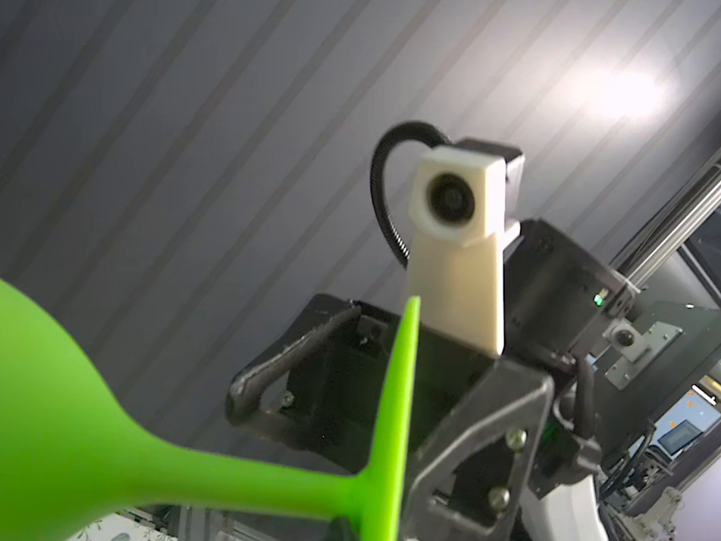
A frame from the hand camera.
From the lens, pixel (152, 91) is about 52 cm away.
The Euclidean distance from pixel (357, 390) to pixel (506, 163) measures 12 cm.
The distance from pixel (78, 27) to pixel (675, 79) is 69 cm.
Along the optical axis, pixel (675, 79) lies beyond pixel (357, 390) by 40 cm.
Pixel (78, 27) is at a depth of 48 cm.
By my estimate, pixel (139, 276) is 59 cm from the camera.
